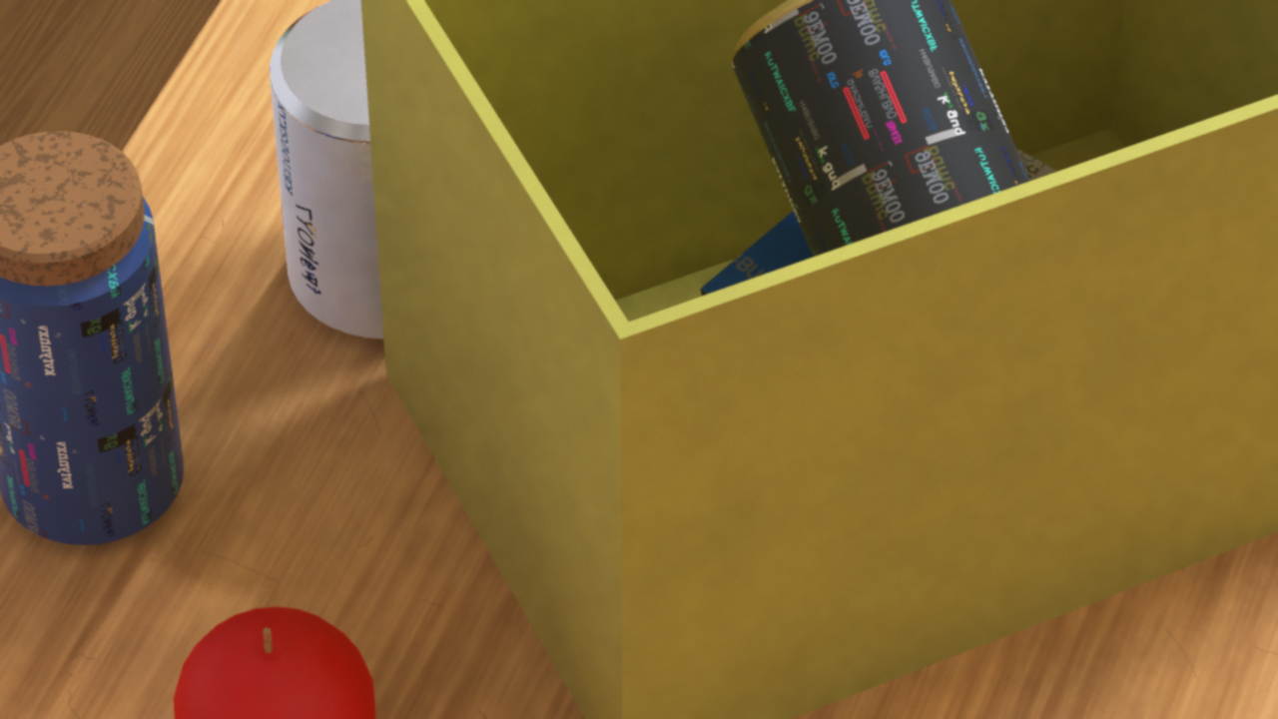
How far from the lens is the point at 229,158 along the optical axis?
1.60m

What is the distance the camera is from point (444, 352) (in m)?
1.44

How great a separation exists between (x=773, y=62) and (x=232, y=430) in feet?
0.88

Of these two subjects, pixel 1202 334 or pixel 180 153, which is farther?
pixel 180 153

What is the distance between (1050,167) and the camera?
5.241ft

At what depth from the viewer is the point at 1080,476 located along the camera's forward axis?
1406mm

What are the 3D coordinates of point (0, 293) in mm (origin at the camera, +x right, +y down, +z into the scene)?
(-207, -22, 1384)

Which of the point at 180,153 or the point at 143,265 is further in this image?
the point at 180,153

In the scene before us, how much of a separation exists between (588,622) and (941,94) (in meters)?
0.21

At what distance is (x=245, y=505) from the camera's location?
1492 millimetres

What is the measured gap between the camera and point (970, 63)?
137.4cm

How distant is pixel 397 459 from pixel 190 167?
0.17m

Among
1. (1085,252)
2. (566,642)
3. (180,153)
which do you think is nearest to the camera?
(1085,252)

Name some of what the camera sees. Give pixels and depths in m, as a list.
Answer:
- can (873, 114): 1.352 m

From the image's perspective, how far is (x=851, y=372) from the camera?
4.298 feet

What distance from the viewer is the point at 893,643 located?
1426 millimetres

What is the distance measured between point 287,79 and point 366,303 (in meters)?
0.09

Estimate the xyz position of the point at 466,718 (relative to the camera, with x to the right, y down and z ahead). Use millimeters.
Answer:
(-58, 120, 1431)
